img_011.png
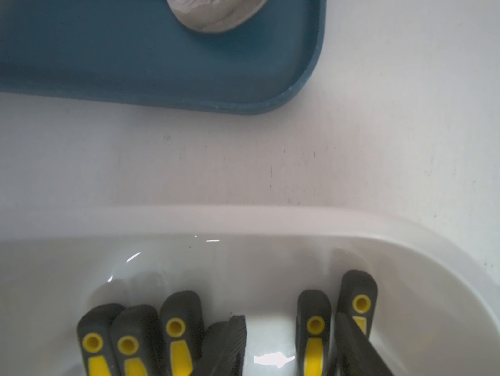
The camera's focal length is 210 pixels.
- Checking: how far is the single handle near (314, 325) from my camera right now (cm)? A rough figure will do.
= 9
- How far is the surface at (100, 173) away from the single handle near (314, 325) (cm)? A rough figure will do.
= 13
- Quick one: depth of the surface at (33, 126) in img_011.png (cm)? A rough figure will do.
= 12
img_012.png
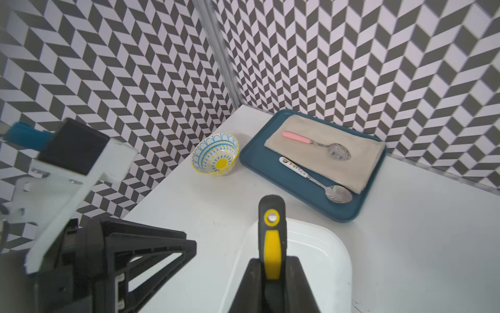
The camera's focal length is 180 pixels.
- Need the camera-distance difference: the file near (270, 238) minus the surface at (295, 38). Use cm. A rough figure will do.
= -28
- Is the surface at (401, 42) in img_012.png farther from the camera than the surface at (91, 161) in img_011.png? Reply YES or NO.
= YES
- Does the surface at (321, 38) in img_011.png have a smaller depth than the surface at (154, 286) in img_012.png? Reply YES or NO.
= YES
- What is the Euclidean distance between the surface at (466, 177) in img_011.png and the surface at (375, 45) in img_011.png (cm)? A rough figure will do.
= 9
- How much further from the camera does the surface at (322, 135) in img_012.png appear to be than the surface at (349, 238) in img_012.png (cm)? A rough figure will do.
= 12
